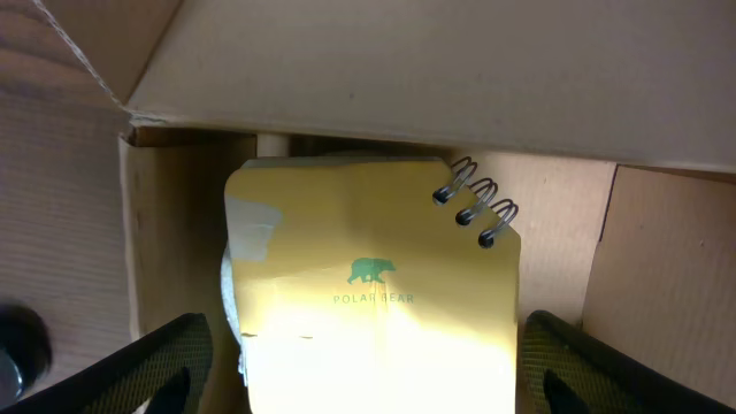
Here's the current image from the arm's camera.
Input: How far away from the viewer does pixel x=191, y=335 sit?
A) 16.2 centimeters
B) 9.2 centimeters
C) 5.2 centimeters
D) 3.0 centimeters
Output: B)
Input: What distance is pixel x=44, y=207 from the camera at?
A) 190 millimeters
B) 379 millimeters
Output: A)
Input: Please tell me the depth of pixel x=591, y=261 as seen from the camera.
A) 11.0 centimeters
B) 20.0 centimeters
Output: B)
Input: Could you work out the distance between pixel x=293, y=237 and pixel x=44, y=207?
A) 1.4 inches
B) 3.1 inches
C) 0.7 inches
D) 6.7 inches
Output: D)
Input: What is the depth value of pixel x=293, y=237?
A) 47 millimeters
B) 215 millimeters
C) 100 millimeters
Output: C)
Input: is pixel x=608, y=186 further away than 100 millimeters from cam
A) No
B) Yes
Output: B)
